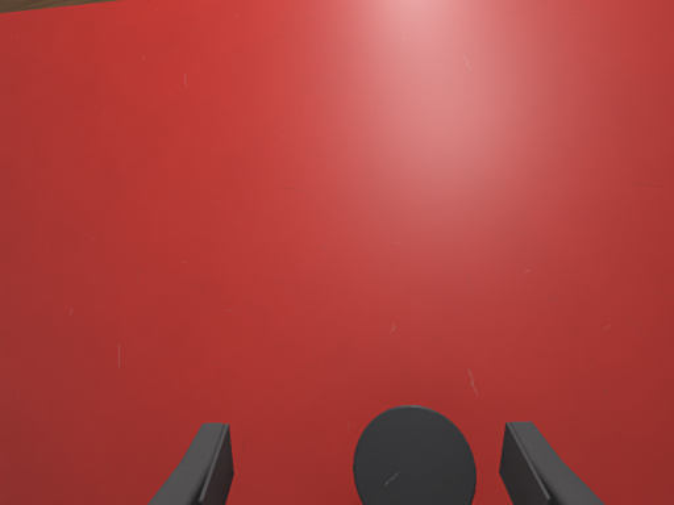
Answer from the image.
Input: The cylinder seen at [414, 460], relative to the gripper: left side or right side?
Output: right
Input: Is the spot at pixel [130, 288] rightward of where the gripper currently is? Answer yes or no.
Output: No
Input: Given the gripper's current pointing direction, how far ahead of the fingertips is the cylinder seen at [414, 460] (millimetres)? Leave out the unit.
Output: 27
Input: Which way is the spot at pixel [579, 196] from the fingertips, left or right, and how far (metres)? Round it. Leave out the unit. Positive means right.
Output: +0.16
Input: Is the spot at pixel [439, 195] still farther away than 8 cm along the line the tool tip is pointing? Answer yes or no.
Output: Yes
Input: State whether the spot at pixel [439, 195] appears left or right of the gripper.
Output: right
